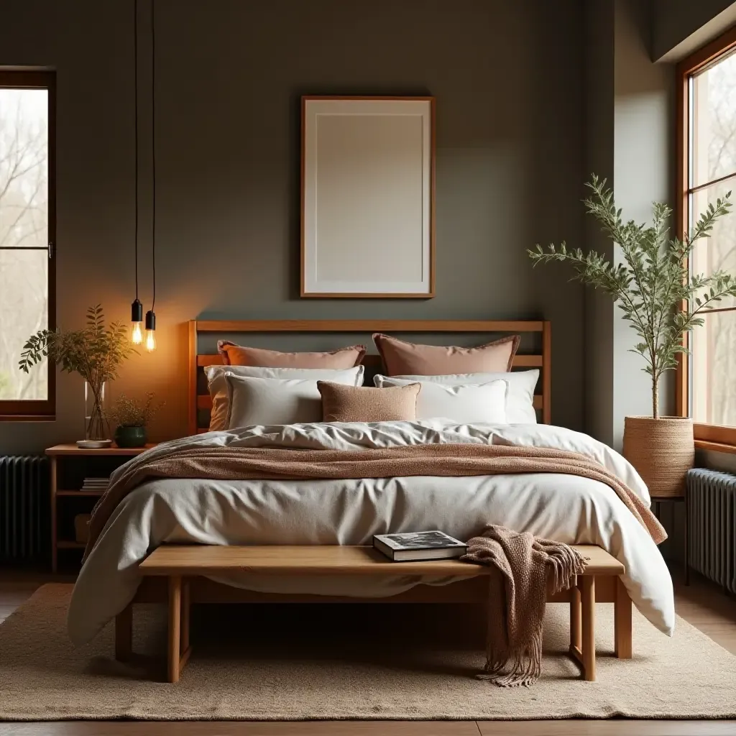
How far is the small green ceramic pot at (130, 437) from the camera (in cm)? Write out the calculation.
Endpoints: (114, 436), (146, 436)
Actual size ≈ 16.9 cm
Size in pixels = 146 - 114 = 32 px
Focal length ≈ 850 px
Distance from the camera = focal length · actual size / size in pixels = 850 · 16.9 / 32 = 448.9 cm
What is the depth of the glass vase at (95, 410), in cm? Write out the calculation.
Endpoints: (97, 383), (98, 439)
Actual size ≈ 30.2 cm
Size in pixels = √((98 - 97)² + (439 - 383)²) = 56 px
Distance from the camera = focal length · actual size / size in pixels = 850 · 30.2 / 56 = 458.4 cm
